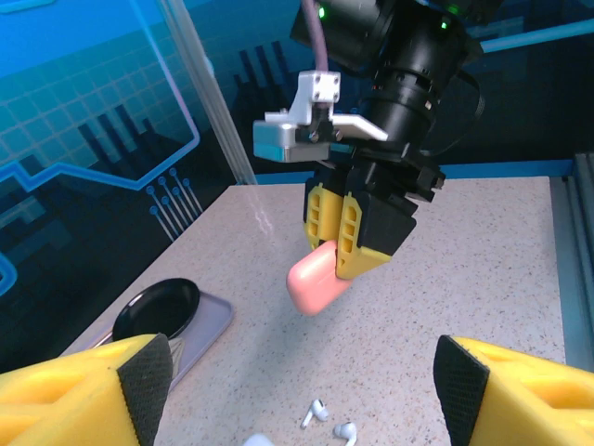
Looking at this photo, what's the depth of the pink case near (x=316, y=280)?
A: 26.3cm
B: 85.3cm
C: 14.6cm
D: 47.3cm
A: 26.3cm
In three-dimensional space, how far apart are pixel (x=277, y=348) and the pink case near (x=316, y=280)?
A: 18.0cm
B: 25.4cm
B: 25.4cm
How much distance separates the camera from pixel (x=573, y=21)?
A: 98.3cm
B: 51.8cm
B: 51.8cm
Not the pixel distance, the real one: how far is pixel (x=477, y=178) from pixel (x=217, y=241)?
A: 51.3cm
B: 34.3cm
C: 76.8cm
A: 51.3cm
